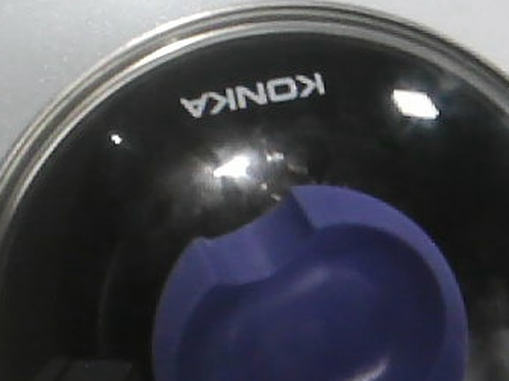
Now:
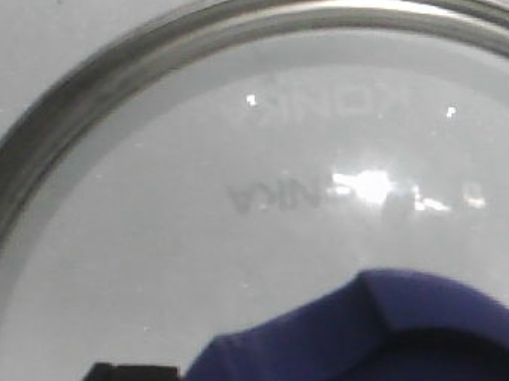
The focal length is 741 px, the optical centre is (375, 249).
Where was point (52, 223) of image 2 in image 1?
out of view
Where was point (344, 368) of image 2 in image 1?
moved
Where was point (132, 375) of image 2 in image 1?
on the gripper
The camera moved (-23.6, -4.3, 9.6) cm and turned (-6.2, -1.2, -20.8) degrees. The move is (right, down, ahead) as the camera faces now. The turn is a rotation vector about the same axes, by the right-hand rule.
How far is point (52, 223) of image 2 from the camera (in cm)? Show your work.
Match in image 1: out of view, so can't triangulate
Estimated depth ≈ 16.0 cm
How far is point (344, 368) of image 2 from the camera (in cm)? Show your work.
Match in image 1: it moved, so can't triangulate
Estimated depth ≈ 8.5 cm
